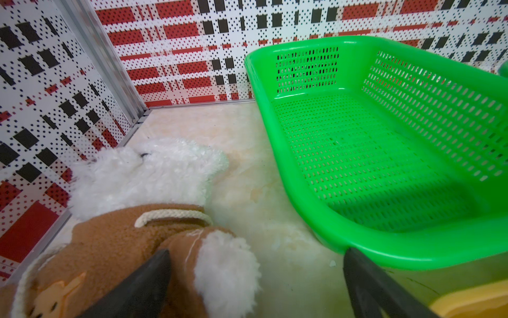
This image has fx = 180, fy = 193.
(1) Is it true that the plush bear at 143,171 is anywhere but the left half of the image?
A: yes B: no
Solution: B
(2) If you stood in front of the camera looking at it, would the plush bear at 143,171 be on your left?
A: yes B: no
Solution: B
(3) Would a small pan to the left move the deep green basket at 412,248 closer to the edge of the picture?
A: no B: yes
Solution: B
